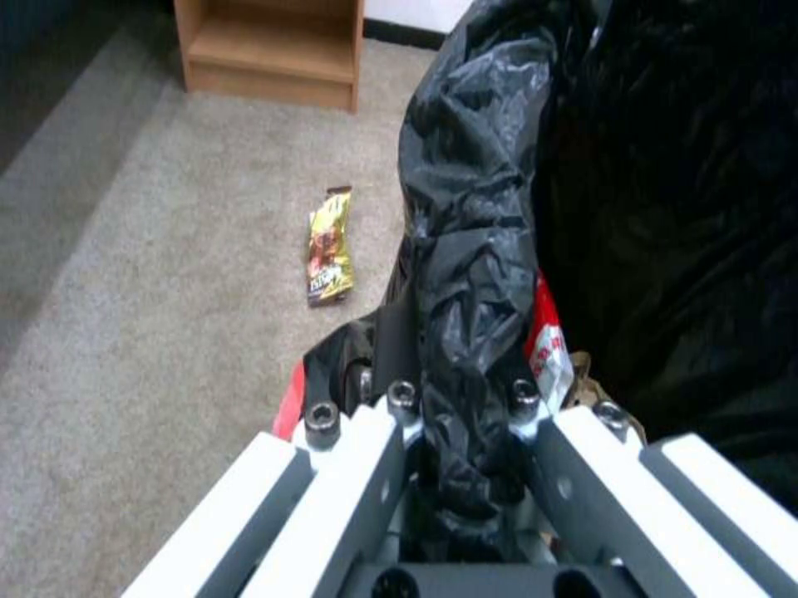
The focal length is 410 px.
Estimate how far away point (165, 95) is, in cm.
87.4
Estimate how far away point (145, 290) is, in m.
0.59
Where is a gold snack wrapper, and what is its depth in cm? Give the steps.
Position in the image: (330, 247)
Opposite edges: (327, 194), (330, 301)
Apparent size = √((330 - 327)² + (301 - 194)²) = 107 px
Physical size ≈ 17.8 cm
Depth = focal length · physical size / apparent size = 410 · 17.8 / 107 = 68.2 cm
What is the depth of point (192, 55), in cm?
86.8
